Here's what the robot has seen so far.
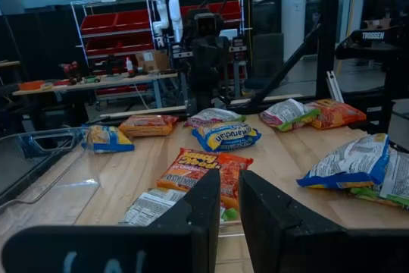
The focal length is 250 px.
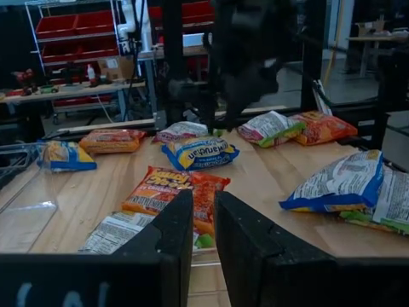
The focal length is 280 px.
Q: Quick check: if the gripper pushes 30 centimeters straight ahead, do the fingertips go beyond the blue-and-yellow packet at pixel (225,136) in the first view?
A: No.
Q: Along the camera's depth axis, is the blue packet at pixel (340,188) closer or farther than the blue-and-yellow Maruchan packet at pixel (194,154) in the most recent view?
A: Closer.
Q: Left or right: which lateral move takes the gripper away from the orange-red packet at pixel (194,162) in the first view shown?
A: Right.
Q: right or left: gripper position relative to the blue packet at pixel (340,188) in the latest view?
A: Left.
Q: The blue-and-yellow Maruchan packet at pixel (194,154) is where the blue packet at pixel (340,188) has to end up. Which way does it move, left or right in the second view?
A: Left.
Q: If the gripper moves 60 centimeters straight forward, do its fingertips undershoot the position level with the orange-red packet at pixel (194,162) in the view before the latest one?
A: No.
